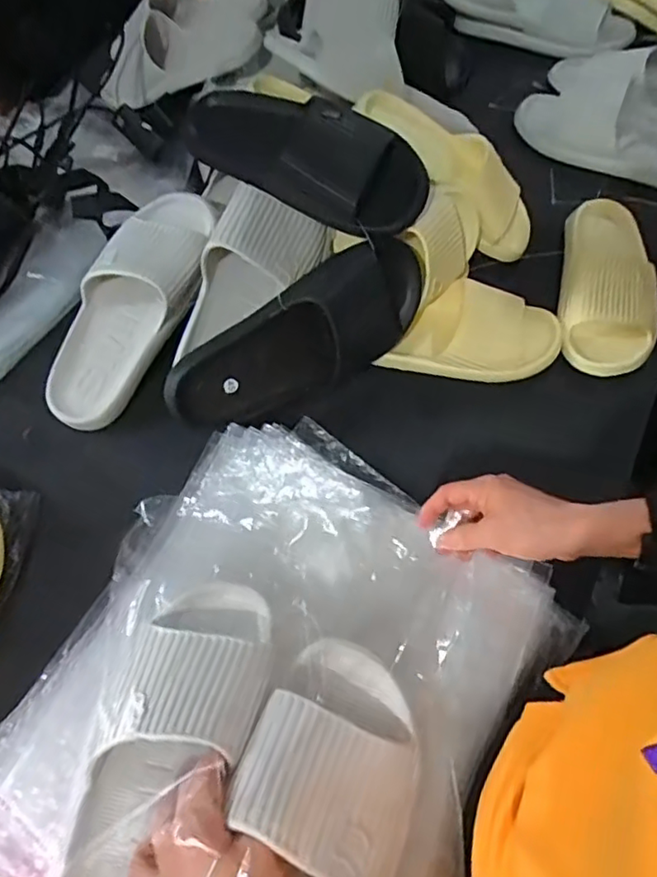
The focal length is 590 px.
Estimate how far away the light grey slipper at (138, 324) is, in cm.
63.7
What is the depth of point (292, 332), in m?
0.552
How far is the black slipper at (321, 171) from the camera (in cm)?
60.6
